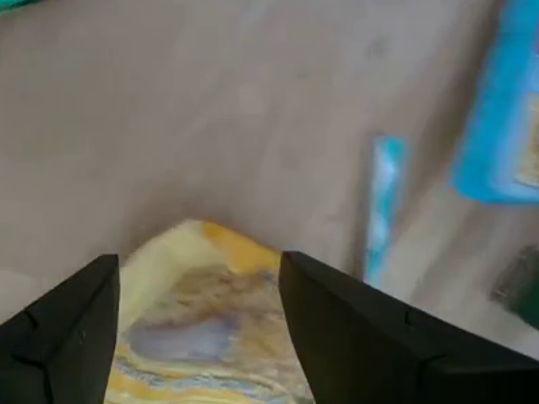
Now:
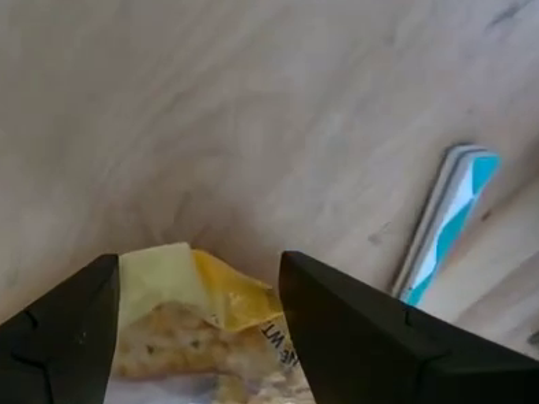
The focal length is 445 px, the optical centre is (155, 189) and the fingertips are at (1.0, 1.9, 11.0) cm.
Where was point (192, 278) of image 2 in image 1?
[206, 247]
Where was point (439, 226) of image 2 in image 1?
[377, 199]
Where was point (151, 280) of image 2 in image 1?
[178, 252]
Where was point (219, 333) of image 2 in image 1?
[233, 285]
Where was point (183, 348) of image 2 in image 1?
[208, 299]
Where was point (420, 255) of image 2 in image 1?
[371, 227]
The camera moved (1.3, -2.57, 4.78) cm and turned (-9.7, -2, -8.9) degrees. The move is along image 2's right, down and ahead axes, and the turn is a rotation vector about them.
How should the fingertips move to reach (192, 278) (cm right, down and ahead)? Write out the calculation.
In image 1: (206, 247)
Lens distortion: small
Without the rotation = (206, 247) rotated by (9.7, 2, 8.9) degrees = (218, 180)
Parallax in y = 180 − 278 = -98 px
Pixels from centre = 180 − 189 = -9 px
Depth = (focal length × move down − pixels from centre × move ahead) ÷ parallax = (445 × (-2.57) − (-9) × 4.78) ÷ (-98) = (-1143.65 − (-43.02)) ÷ (-98) = -1100.63 ÷ (-98) = 11.2 cm
Right of the camera = (x − centre x) × depth ÷ focal length = (192 − 155) × 11.2 ÷ 445 = 0.9 cm
Down from the camera = (y − centre y) × depth ÷ focal length = (278 − 189) × 11.2 ÷ 445 = 2.2 cm
From the fingertips = (right, down, depth) − fingertips = (0.9, 2.2, 11.2) − (1.0, 1.9, 11.0) = (-0.1, 0.3, 0.2) cm
Between the fingers? yes
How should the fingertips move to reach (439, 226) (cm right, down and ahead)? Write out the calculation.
In image 1: (377, 199)
Lens distortion: small
Without the rotation = (377, 199) rotated by (9.7, 2, 8.9) degrees = (399, 159)
Parallax in y = 159 − 226 = -67 px
Pixels from centre = 159 − 189 = -30 px
Depth = (focal length × move down − pixels from centre × move ahead) ÷ parallax = (445 × (-2.57) − (-30) × 4.78) ÷ (-67) = (-1143.65 − (-143.4)) ÷ (-67) = -1000.25 ÷ (-67) = 14.9 cm
Right of the camera = (x − centre x) × depth ÷ focal length = (439 − 155) × 14.9 ÷ 445 = 9.5 cm
Down from the camera = (y − centre y) × depth ÷ focal length = (226 − 189) × 14.9 ÷ 445 = 1.2 cm
From the fingertips = (right, down, depth) − fingertips = (9.5, 1.2, 14.9) − (1.0, 1.9, 11.0) = (8.5, -0.7, 3.9) cm
Between the fingers? no
